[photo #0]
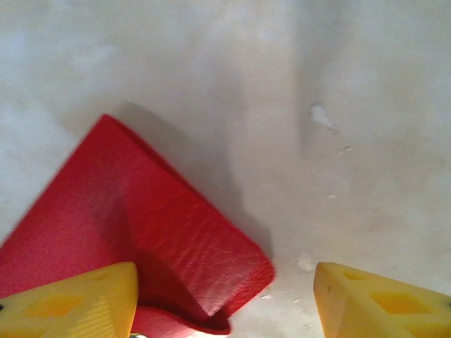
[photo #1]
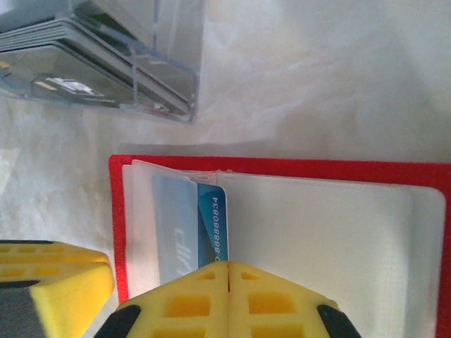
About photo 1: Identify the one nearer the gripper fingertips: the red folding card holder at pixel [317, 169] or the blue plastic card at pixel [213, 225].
The blue plastic card
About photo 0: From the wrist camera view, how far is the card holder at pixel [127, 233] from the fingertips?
0.038 metres
